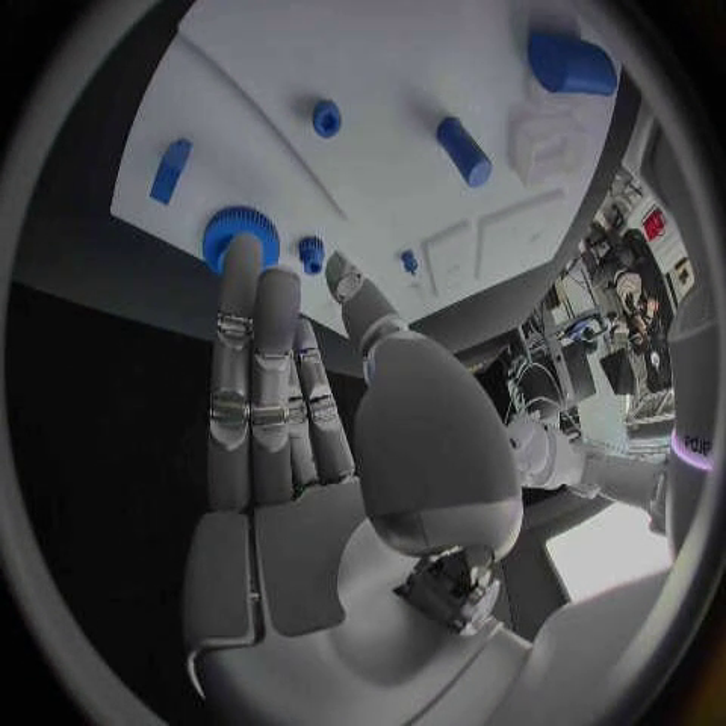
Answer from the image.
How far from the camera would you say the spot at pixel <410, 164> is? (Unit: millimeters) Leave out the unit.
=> 113
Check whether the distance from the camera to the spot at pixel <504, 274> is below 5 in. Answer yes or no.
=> No
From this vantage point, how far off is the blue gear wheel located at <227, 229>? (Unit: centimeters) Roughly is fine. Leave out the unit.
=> 11
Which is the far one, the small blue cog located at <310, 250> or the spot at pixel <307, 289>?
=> spot at pixel <307, 289>
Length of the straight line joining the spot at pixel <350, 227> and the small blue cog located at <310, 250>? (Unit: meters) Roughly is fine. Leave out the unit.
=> 0.04
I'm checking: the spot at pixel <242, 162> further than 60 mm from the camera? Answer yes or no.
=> Yes
